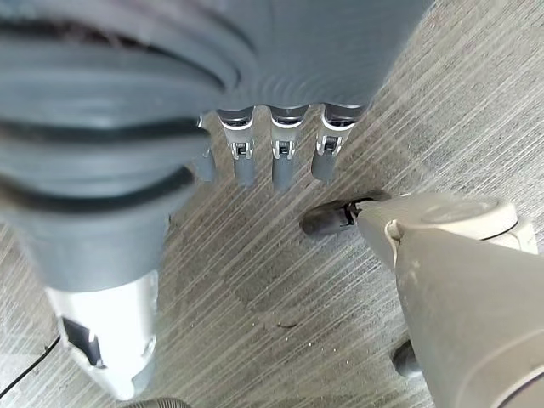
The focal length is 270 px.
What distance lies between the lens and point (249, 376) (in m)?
0.723

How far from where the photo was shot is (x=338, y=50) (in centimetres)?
6.5

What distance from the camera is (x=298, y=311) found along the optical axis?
2.140ft

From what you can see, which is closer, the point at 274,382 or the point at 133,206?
the point at 133,206

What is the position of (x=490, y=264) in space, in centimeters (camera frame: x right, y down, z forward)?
(15.9, 3.2, 18.4)

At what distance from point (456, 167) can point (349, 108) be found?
51.7 centimetres

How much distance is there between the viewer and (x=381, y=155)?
1.794ft

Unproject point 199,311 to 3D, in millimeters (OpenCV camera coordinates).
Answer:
(-161, 254, 732)

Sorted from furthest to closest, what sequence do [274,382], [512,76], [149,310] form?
[274,382] > [512,76] > [149,310]

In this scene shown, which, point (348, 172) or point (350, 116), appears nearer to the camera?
point (350, 116)

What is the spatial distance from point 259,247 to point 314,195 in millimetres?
182

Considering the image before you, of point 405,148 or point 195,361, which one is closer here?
point 405,148

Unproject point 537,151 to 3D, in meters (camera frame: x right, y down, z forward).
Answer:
(0.503, -0.120, 0.475)

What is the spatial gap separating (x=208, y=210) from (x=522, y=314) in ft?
1.971

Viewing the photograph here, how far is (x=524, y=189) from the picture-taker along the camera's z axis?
0.493 m

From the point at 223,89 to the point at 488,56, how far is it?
64.1 cm

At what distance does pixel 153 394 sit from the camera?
830mm

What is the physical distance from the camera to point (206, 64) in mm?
50

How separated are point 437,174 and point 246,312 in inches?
20.85

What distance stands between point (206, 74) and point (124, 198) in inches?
1.11

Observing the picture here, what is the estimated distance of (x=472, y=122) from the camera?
1.630 feet

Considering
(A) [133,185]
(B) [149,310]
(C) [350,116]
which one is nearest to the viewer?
(A) [133,185]

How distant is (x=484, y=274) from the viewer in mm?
177
